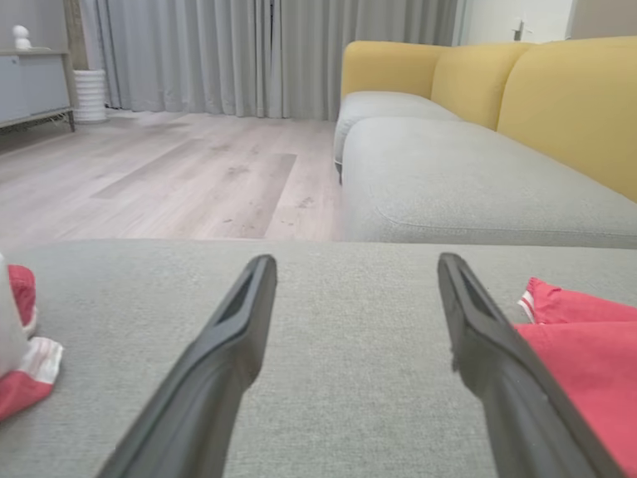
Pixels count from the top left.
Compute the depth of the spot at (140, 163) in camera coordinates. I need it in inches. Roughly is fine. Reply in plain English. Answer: It's 84 inches away.
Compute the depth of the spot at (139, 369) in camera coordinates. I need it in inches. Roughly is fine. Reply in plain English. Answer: It's 11 inches away.
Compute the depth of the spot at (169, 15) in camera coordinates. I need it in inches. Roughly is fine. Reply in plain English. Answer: It's 135 inches away.
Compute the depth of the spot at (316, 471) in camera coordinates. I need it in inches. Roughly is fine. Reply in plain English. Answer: It's 8 inches away.
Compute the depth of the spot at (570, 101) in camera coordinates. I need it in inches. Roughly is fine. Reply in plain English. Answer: It's 42 inches away.
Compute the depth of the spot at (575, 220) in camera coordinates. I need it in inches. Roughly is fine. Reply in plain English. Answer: It's 25 inches away.
